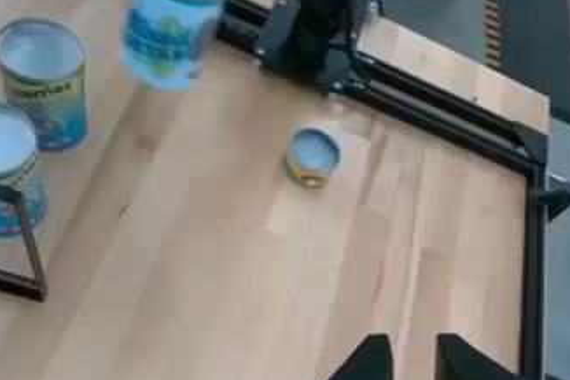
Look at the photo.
true length of the can at (39,51) = 11.4 centimeters.
the can at (39,51) breadth = 6.3 centimeters.
depth reading for the can at (39,51) = 46.9 centimeters.
